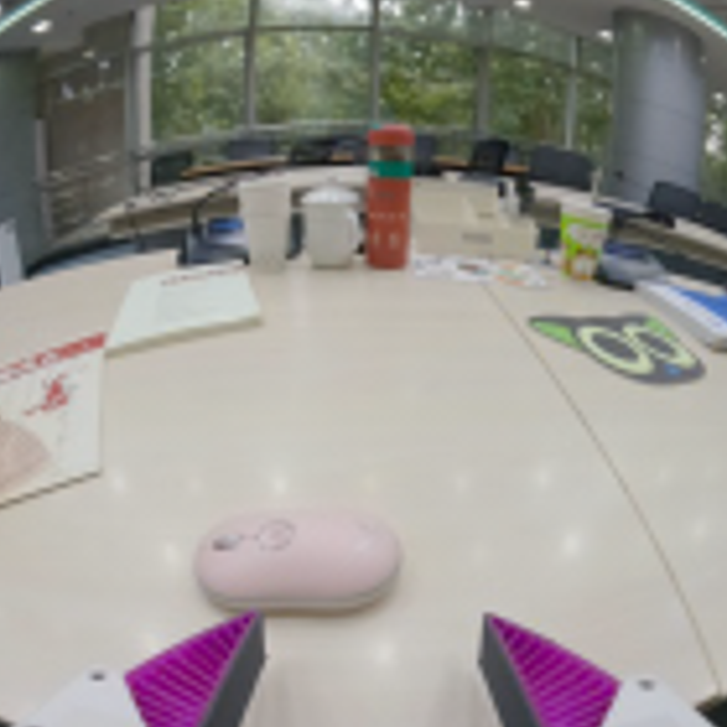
Prompt: Pixel [360, 428] — depth in metres?
Response: 0.33

Prompt: What's the camera's distance to pixel [241, 475] in metres?
Response: 0.29

Prompt: From where the camera stands, is pixel [236, 199] or pixel [688, 604] closer?
Response: pixel [688, 604]

